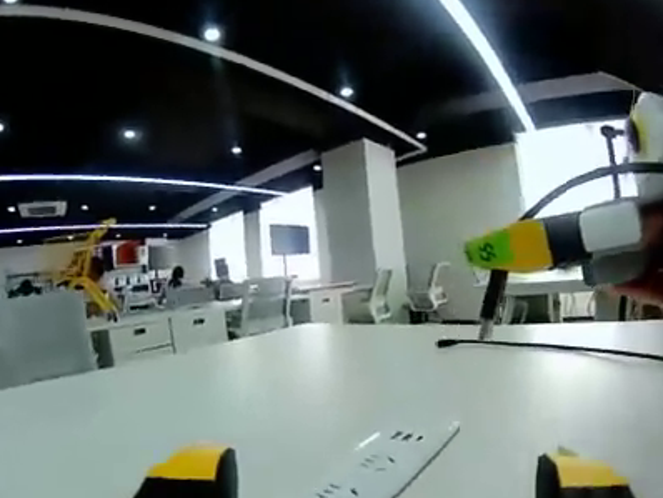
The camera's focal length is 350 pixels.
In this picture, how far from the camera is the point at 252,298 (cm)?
Close to 244.5 cm.
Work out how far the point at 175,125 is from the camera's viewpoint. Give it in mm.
Roughly 3752 mm from the viewpoint.
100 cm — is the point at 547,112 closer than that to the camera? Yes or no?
no
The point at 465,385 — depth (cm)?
The camera is 34.5 cm from the point at 465,385.
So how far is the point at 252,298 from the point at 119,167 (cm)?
I get 361.7 cm.
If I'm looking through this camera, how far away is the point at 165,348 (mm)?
Around 1916 mm.
